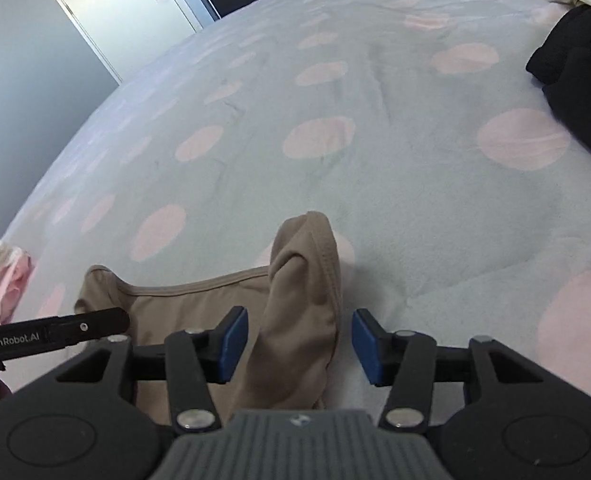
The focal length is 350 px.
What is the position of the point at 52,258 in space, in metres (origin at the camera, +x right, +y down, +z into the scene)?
(-0.367, 0.030, 0.448)

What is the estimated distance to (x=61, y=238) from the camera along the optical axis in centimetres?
47.6

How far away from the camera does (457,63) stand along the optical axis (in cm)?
29.9

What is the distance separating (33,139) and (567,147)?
2.397 meters

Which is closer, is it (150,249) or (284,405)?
(284,405)

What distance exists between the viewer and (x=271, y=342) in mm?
142

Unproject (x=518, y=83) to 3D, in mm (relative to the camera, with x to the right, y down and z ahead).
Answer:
(192, -134, 241)

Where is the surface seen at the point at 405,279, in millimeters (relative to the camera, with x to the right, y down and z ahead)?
(60, 22, 188)

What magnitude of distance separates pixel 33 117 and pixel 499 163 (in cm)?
241.2

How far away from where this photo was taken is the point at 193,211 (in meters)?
0.332

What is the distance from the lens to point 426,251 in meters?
0.192

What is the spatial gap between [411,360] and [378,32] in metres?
0.484

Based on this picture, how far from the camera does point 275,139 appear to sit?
349 mm

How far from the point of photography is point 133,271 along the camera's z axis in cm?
31.4

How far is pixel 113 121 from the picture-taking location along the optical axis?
2.787 feet

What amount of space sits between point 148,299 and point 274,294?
5.40 inches

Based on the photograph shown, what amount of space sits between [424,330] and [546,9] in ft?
1.485

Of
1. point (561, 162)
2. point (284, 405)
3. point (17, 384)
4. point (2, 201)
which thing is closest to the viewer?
point (284, 405)

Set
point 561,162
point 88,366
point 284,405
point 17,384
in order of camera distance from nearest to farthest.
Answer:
point 88,366
point 284,405
point 561,162
point 17,384

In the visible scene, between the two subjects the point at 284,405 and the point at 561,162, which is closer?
the point at 284,405

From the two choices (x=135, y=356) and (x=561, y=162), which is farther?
(x=561, y=162)

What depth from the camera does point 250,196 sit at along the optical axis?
0.304 m

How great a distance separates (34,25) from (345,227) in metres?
2.764
